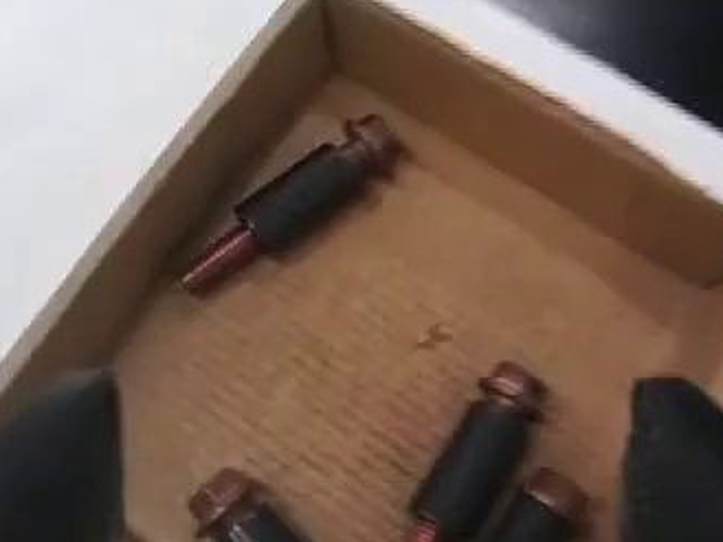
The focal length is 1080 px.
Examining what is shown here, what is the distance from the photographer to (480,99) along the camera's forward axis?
299 mm

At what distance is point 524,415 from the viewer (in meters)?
0.303

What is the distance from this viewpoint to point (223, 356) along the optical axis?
0.311 metres

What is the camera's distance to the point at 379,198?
323 millimetres

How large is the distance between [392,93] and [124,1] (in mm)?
93

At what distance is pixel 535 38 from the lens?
0.337m

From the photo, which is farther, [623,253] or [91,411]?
[623,253]

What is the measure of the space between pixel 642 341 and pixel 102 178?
6.54 inches

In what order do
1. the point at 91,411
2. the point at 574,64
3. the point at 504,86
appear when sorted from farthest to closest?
the point at 574,64, the point at 504,86, the point at 91,411

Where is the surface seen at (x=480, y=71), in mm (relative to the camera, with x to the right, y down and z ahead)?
(33, -55, 292)

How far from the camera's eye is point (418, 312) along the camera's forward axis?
1.031 feet

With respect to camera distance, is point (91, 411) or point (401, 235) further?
point (401, 235)

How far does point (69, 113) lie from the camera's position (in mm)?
330

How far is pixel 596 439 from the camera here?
0.998 feet

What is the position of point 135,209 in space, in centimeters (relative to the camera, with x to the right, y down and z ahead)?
(-6.0, -1.7, 28.8)

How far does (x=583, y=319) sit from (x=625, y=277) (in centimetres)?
1.8

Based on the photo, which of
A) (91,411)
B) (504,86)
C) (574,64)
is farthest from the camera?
(574,64)

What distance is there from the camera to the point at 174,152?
0.958ft

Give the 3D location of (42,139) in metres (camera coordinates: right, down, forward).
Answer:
(-0.097, -0.040, 0.328)

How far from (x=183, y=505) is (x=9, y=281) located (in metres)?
0.082

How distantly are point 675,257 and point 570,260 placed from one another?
0.030 m

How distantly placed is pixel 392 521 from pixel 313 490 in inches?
0.90

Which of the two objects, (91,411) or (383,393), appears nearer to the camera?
(91,411)
